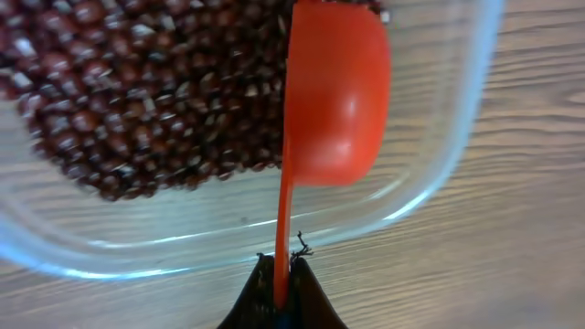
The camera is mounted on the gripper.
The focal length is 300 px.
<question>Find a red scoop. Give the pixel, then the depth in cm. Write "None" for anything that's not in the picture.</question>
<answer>(334, 101), 9.4 centimeters</answer>
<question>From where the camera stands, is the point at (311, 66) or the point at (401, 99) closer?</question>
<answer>The point at (311, 66).</answer>
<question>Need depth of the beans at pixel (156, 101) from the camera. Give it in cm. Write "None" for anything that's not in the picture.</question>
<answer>11.2 centimeters.</answer>
